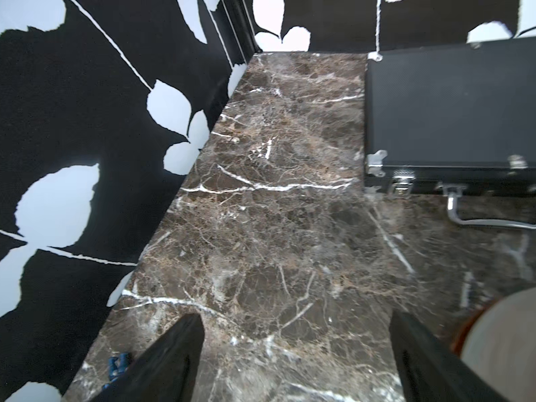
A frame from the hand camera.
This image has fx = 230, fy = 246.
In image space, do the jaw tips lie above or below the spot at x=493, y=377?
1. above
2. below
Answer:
1. above
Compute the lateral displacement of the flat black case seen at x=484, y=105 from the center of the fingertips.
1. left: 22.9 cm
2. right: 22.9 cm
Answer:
2. right: 22.9 cm
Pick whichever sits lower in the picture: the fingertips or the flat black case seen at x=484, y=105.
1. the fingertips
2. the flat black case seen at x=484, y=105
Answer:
1. the fingertips
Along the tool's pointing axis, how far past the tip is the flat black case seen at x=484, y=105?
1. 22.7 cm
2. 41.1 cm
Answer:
1. 22.7 cm
